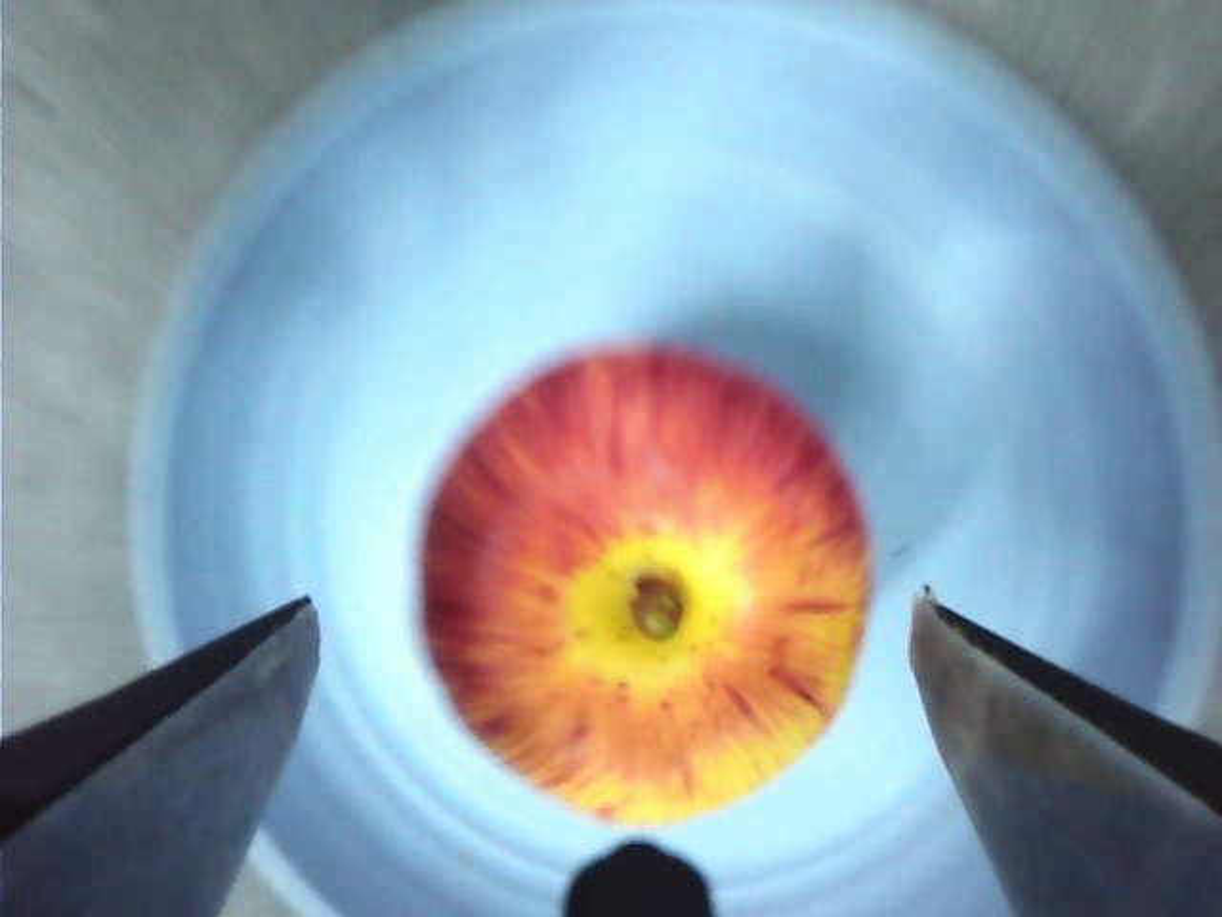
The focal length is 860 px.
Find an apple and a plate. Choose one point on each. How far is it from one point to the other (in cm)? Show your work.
Apple: pixel (648, 583), depth ≈ 11.7 cm
Plate: pixel (346, 251), depth ≈ 19.1 cm
Gap in the image plane ≈ 9.0 cm
Depth gap = 19.1 - 11.7 = 7.4 cm
Distance = √(gap in the image plane² + depth gap²) = √(9.0² + 7.4²) = 11.7 cm
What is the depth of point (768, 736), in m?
0.118
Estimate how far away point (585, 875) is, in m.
0.188
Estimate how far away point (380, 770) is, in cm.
19.0
